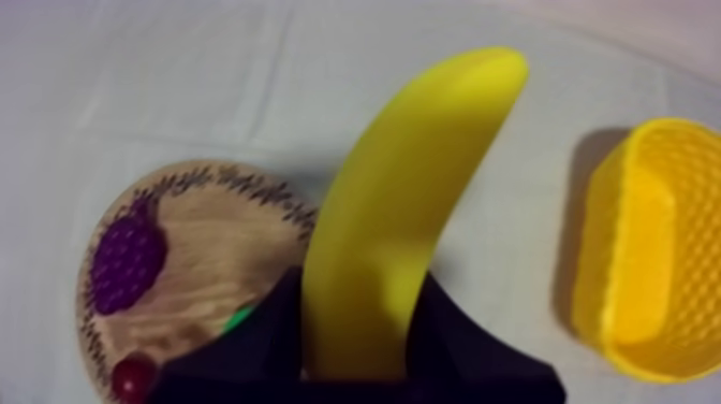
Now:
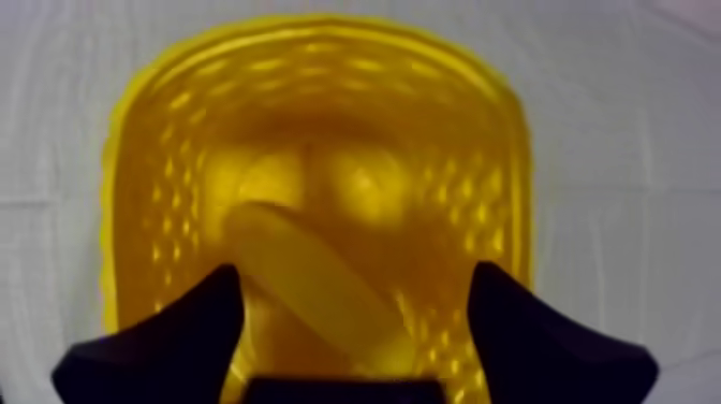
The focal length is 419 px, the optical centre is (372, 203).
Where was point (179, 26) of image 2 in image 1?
[562, 88]
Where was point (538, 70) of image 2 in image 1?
out of view
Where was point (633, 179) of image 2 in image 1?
out of view
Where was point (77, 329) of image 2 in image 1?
[472, 281]
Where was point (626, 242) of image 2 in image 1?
out of view
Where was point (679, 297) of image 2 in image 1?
out of view
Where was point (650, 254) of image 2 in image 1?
out of view
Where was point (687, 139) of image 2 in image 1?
out of view
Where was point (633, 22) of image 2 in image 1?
out of view
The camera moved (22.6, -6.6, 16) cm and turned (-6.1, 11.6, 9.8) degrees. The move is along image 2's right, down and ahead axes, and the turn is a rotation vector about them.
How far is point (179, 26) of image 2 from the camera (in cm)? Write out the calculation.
Match in image 1: (562, 88)
Lens distortion: too large to triangulate
Estimated depth ≈ 25.0 cm
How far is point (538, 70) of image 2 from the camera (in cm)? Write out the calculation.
Match in image 1: out of view, so can't triangulate
Estimated depth ≈ 29.9 cm
